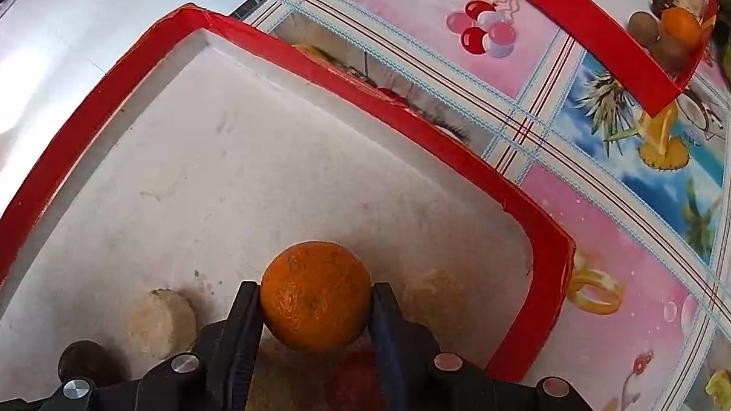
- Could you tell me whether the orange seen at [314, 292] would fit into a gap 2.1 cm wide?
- no
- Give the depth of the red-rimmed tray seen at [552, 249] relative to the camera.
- 11.0 cm
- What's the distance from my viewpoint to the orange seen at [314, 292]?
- 10.3 cm
